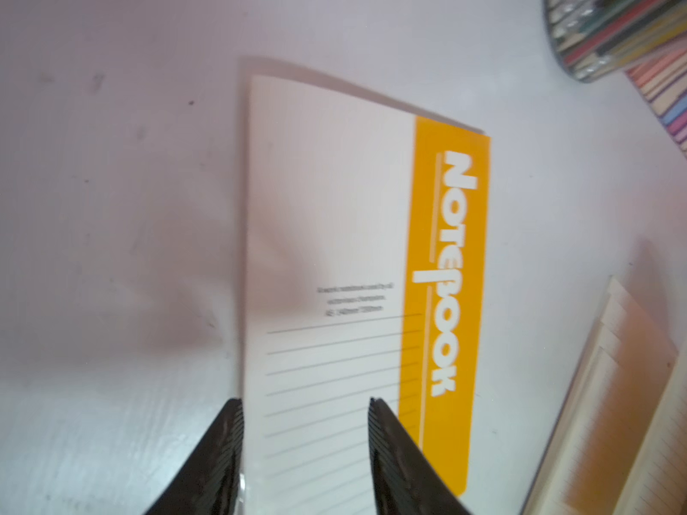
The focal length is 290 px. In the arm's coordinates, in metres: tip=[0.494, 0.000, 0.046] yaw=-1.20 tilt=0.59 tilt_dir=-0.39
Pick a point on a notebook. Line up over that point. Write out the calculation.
Notebook: pixel (369, 177)
Spot straight below the gripper: (272, 374)
Gap right in the image: about 0.048 m
Gap up in the image: about 0.082 m
Image right, in the arm's axes = (cos(yaw), sin(yaw)) = (cos(-1.20), sin(-1.20)) = (0.362, -0.932)
Image up, in the arm's axes = (-sin(yaw), cos(yaw)) = (0.932, 0.362)
Move = gap right * image right + gap up * image up = 0.048 * (0.362, -0.932) + 0.082 * (0.932, 0.362) = (0.094, -0.015) m
Goal = tip + move = (0.494, 0.000) + (0.094, -0.015) = (0.588, -0.015) m
Length of the move = sqrt(0.094^2 + (-0.015)^2) = 0.095 m
Lined up already (within 0.02 m)? 0.095 >= 0.02, so no
